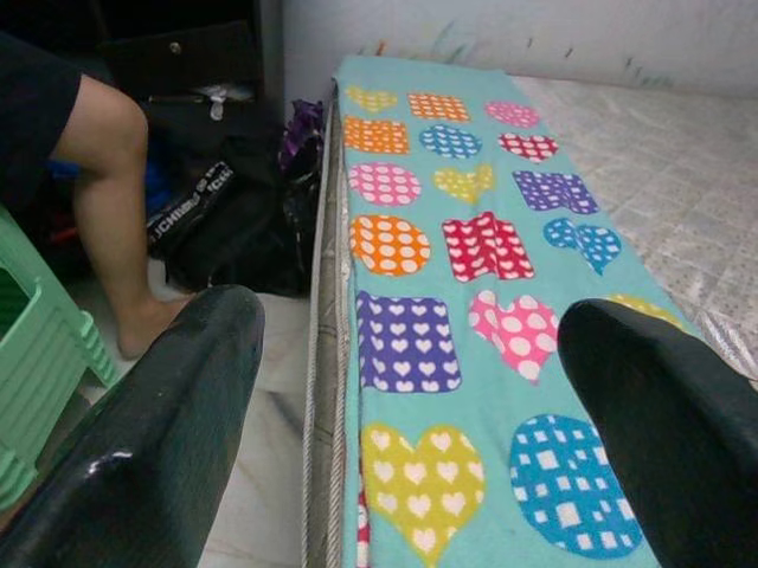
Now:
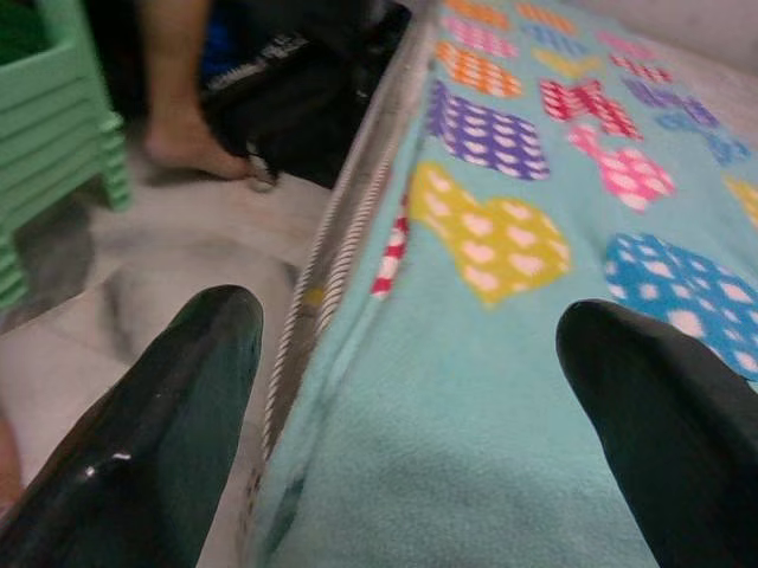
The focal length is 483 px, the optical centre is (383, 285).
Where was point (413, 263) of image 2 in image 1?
[377, 546]
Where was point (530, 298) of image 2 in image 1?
[459, 541]
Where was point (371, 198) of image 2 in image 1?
[336, 472]
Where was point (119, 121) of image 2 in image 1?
[91, 320]
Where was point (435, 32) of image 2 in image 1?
[348, 199]
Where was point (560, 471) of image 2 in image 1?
out of view
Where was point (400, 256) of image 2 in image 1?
[369, 539]
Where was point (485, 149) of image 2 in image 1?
[410, 366]
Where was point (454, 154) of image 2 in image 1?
[387, 389]
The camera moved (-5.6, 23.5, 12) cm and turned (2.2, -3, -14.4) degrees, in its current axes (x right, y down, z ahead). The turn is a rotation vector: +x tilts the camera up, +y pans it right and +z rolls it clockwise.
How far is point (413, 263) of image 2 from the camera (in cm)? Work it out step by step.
Match in image 1: (377, 546)
Lens distortion: small
Corrected for the turn = (377, 546) rotated by (-2.2, 3, 14.4) degrees = (334, 563)
Parallax in y = 563 - 263 = 300 px
Pixels from centre = 563 - 285 = 278 px
Depth = (focal length * move down - pixels from centre * move ahead) / parallax = (483 * 23.5 - 278 * 12) / 300 = (11350.5 - 3336) / 300 = 8014.5 / 300 = 26.7 cm
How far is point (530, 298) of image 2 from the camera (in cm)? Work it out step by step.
Match in image 1: (459, 541)
Lens distortion: small
Corrected for the turn = (459, 541) rotated by (-2.2, 3, 14.4) degrees = (416, 581)
Parallax in y = 581 - 298 = 283 px
Pixels from centre = 581 - 285 = 296 px
Depth = (focal length * move down - pixels from centre * move ahead) / parallax = (483 * 23.5 - 296 * 12) / 283 = (11350.5 - 3552) / 283 = 7798.5 / 283 = 27.6 cm
